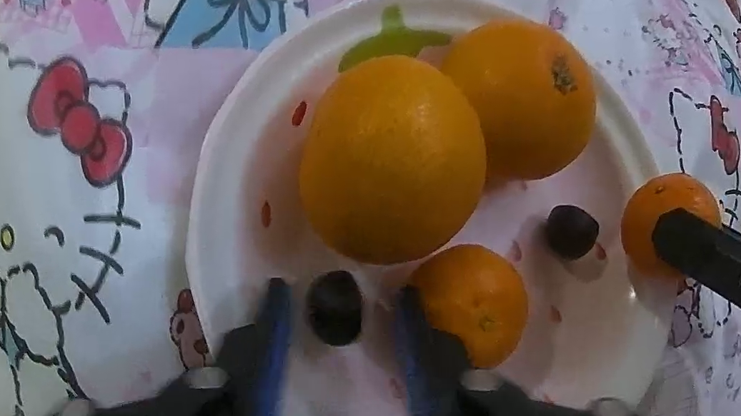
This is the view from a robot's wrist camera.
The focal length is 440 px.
### In the image, does the dark grape located at (335,307) appear up or down from the white plate located at (224,185)?
a: down b: up
a

### Based on the photo, is the dark grape located at (335,307) narrow enough to grip with fingers that open to 4 centimeters?
a: Yes b: No
a

